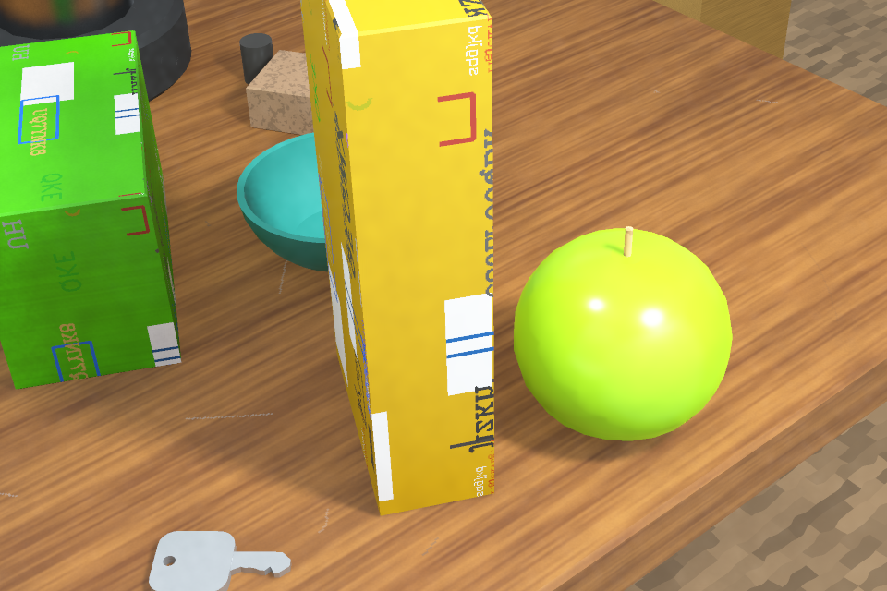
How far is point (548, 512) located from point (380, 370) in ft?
0.27

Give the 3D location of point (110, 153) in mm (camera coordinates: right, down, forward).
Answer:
(-116, -50, 457)

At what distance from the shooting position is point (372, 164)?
339mm

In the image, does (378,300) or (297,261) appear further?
(297,261)

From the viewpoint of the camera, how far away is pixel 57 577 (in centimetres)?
40.6

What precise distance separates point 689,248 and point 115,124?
0.755 feet

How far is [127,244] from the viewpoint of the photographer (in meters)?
0.45

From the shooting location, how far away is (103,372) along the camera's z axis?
47.8 centimetres

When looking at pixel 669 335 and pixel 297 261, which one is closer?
pixel 669 335

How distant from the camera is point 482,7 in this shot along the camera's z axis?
0.33 metres

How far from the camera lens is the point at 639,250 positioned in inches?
16.50

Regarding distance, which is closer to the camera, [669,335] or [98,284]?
[669,335]

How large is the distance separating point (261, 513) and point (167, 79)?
286 millimetres

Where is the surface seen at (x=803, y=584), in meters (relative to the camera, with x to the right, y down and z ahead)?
(0.351, 0.282, 1.274)

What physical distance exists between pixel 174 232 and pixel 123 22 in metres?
0.14

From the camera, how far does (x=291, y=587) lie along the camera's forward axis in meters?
0.40

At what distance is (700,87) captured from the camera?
2.075ft

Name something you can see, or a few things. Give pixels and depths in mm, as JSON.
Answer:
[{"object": "cap", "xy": [255, 54], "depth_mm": 633}, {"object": "key", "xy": [208, 561], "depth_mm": 405}]
